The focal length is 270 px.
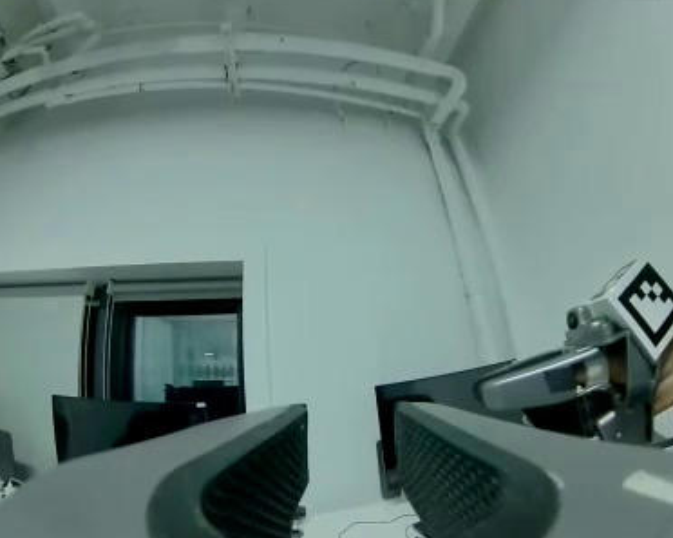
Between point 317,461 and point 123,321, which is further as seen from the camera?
point 123,321

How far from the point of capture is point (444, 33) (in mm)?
1461

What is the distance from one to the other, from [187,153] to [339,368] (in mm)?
1356

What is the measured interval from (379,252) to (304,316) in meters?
0.476

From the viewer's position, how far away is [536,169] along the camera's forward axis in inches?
45.04

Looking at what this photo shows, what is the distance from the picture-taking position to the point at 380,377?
1.105m

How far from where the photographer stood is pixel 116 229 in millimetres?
1127

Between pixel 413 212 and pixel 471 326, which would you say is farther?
pixel 413 212

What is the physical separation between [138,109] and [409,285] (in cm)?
197.1

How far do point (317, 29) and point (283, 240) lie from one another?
162.9cm

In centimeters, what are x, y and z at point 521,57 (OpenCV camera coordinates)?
(102.7, -122.1, 112.8)

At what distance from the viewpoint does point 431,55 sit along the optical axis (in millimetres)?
1426

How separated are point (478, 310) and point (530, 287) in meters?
0.304

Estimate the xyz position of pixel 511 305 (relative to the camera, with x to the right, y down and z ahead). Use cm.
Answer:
(90.0, 18.5, 124.5)

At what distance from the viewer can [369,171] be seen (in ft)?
4.946

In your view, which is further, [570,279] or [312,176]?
[312,176]

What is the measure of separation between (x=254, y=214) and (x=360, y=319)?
0.702 metres

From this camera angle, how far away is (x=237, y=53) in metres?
1.236

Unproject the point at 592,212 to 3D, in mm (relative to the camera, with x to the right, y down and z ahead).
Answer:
(1073, -247, 869)

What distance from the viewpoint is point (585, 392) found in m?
0.148

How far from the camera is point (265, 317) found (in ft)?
3.639
